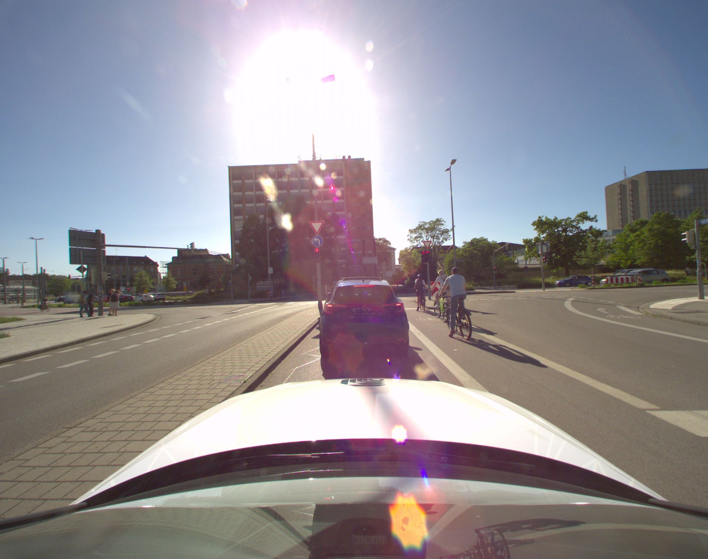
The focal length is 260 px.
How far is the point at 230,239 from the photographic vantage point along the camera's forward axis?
3122 inches

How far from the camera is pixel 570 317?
9548 millimetres

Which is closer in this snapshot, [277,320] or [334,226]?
[277,320]

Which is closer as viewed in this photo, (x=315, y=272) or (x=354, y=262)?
(x=315, y=272)

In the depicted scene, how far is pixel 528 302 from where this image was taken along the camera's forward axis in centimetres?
1430

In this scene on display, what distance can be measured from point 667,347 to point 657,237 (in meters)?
64.7

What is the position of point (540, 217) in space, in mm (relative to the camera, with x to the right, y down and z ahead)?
(31209, -10276, 45605)

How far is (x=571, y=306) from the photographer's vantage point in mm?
12266

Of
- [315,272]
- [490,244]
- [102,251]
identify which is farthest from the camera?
[315,272]

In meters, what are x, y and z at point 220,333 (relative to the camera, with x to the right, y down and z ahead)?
(-4.39, 1.74, 8.39)

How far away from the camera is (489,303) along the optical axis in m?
14.6

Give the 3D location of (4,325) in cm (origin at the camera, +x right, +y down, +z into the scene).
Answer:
(-2066, 274, 1544)

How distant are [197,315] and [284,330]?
1062 cm

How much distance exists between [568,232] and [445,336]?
54268 millimetres

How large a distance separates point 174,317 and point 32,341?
6.44 m

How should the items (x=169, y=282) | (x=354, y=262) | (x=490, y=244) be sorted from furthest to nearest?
(x=354, y=262) > (x=169, y=282) > (x=490, y=244)

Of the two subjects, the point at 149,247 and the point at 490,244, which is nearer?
the point at 149,247

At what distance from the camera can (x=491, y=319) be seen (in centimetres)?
949

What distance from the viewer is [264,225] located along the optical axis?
51.3 metres

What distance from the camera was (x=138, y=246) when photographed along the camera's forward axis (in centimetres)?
2177

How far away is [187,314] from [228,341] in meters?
12.1

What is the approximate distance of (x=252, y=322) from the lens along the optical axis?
419 inches

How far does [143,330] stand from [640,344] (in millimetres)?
15408
